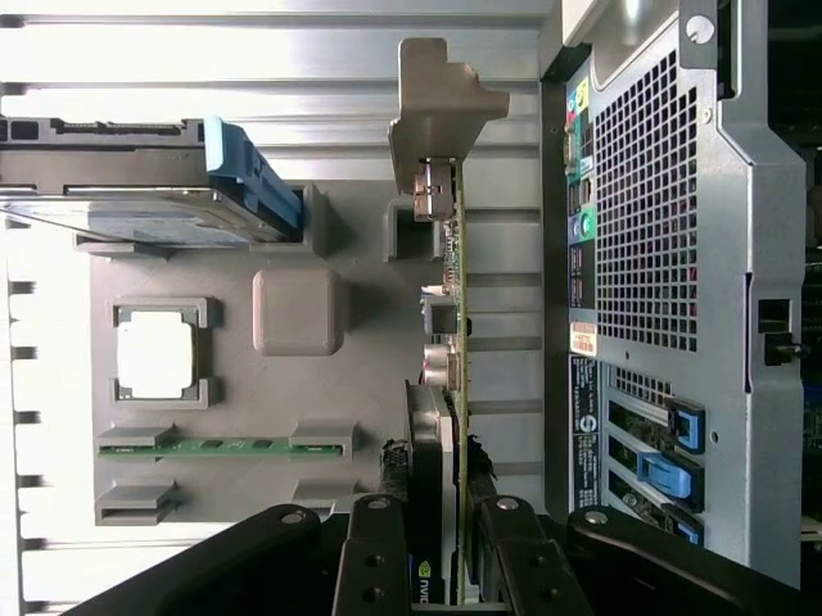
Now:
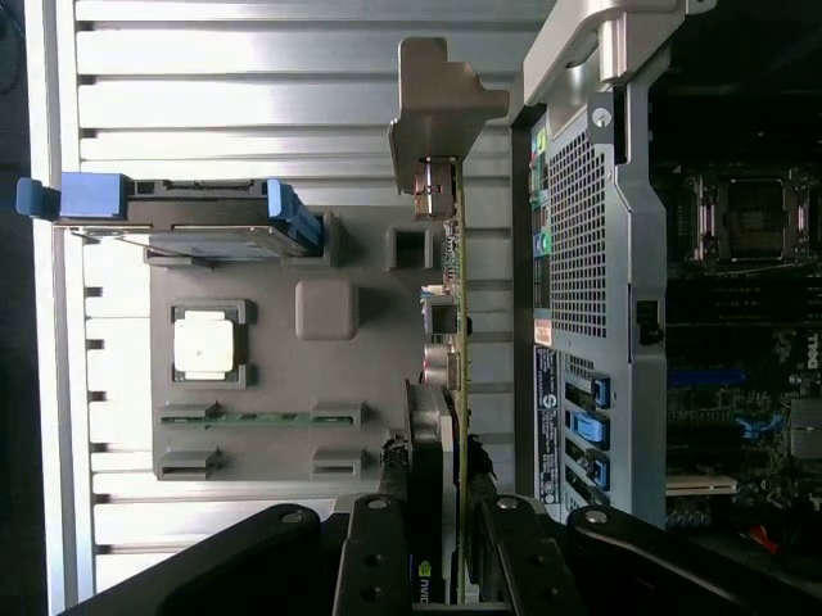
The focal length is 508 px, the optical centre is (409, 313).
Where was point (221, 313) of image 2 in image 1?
[177, 314]
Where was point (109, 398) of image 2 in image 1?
[42, 420]
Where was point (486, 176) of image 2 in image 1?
[506, 144]
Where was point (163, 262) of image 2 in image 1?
[100, 249]
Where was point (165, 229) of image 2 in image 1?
[55, 191]
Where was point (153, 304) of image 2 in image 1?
[92, 303]
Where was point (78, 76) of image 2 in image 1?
[1, 17]
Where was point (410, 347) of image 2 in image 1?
[410, 351]
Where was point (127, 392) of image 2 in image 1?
[62, 412]
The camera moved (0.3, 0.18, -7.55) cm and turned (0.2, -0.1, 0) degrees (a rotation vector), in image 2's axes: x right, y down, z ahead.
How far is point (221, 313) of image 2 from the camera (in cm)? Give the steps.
In image 1: (177, 314)
Lens distortion: small
Corrected for the turn = (177, 314) rotated by (-0.2, 0.1, 0) degrees = (178, 316)
Parallax in x = 178 - 221 = -43 px
Pixels from centre = 178 - 409 = -231 px
Depth = (focal length × move right - pixels from centre × move ahead) / parallax = (508 × 0.3 - (-231) × (-7.55)) / (-43) = (152.4 - 1744.05) / (-43) = -1591.65 / (-43) = 37.0 cm
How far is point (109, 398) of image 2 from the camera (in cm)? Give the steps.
In image 1: (42, 420)
Lens distortion: small
Corrected for the turn = (42, 420) rotated by (-0.2, 0.1, 0) degrees = (43, 422)
Parallax in x = 43 - 109 = -66 px
Pixels from centre = 43 - 409 = -366 px
Depth = (focal length × move right - pixels from centre × move ahead) / parallax = (508 × 0.3 - (-366) × (-7.55)) / (-66) = (152.4 - 2763.3) / (-66) = -2610.9 / (-66) = 39.6 cm
